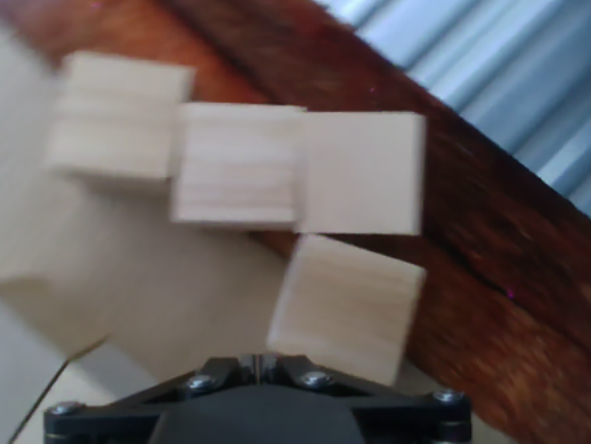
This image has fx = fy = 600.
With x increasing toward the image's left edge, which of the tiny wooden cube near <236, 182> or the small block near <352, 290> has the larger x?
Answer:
the tiny wooden cube
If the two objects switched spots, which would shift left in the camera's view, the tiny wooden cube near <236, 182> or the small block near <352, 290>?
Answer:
the small block
